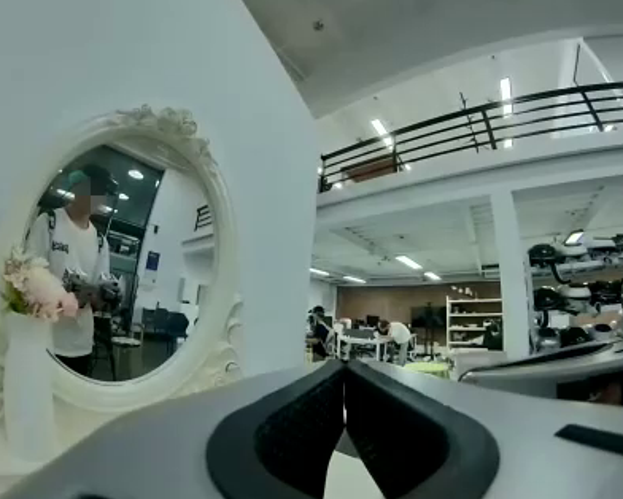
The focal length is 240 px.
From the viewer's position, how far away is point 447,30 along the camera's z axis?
2.483 meters

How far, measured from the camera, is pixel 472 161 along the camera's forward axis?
2142 millimetres

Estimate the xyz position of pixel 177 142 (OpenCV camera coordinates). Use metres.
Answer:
(-0.346, -0.268, 0.547)

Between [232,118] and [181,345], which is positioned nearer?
[181,345]

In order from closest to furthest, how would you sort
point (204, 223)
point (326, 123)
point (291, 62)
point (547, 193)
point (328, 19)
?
point (204, 223)
point (547, 193)
point (328, 19)
point (291, 62)
point (326, 123)

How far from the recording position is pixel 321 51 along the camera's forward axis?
11.718ft

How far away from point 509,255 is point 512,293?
0.358m

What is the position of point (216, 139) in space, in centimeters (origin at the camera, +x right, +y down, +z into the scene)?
(-27.4, -31.0, 63.1)

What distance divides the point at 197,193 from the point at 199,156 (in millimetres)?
101

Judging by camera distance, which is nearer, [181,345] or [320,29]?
[181,345]

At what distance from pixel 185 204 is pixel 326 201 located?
2808 millimetres

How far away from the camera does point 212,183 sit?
2.034 feet

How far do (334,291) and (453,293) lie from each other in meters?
2.870

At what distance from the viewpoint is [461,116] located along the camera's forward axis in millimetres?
2568

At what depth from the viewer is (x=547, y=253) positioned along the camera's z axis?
62.25 inches

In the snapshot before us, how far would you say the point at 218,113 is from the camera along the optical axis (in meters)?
0.638

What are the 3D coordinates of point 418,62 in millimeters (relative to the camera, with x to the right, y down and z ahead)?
(1621, -2977, 2953)

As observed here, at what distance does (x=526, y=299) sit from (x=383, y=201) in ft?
6.244

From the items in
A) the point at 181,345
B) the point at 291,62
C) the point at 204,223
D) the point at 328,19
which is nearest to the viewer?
the point at 181,345

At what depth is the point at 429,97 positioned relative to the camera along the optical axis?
3560mm

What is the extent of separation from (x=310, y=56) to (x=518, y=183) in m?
4.069

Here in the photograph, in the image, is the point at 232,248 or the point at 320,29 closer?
the point at 232,248

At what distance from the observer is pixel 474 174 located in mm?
2140
